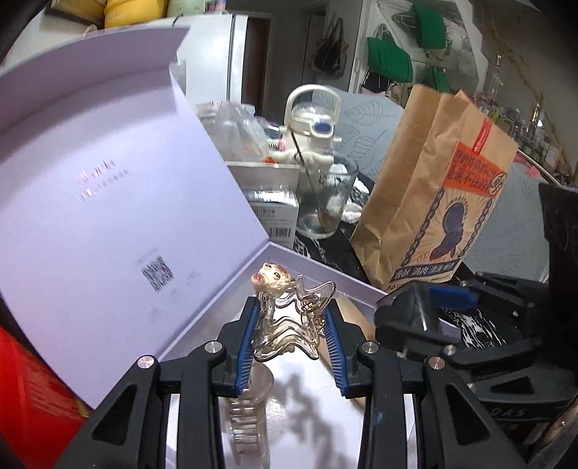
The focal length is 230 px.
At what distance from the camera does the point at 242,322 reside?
0.307ft

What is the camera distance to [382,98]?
0.573 metres

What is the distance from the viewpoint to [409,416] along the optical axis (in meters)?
0.138

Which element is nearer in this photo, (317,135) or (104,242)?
(104,242)

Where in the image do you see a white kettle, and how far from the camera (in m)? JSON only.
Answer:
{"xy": [312, 128], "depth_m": 0.325}

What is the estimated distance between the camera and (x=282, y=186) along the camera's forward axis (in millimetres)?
280

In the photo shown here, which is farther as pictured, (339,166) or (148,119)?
(339,166)

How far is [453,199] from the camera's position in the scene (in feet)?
0.603

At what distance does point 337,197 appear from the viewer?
0.321m

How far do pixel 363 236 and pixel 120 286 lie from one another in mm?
269

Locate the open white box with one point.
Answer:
[223,317]

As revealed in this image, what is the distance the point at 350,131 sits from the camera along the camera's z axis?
2.077 feet

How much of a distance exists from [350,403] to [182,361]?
0.550ft

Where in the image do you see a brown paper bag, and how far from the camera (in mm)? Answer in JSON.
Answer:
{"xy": [439, 202], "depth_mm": 181}

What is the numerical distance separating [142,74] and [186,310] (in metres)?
0.221

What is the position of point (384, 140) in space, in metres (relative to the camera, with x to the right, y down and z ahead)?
(0.261, -0.261, 0.550)

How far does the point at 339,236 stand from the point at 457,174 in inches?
8.10

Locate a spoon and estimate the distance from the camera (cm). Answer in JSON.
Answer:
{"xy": [324, 214], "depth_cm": 33.0}

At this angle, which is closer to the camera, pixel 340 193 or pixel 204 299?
pixel 204 299

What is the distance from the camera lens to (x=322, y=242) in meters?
0.331

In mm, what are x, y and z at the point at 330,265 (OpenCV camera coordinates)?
(55, 40, 298)
